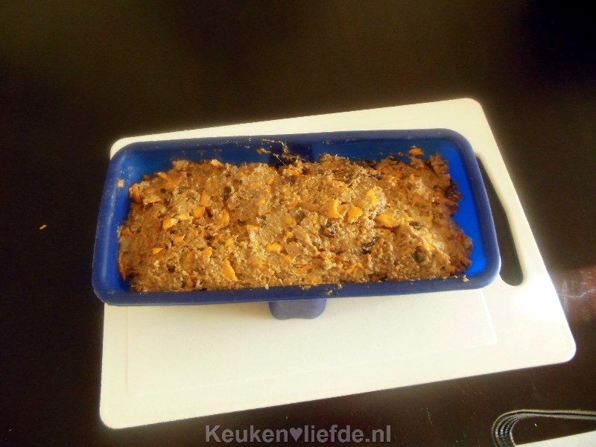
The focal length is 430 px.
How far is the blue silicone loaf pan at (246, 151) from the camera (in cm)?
33.5
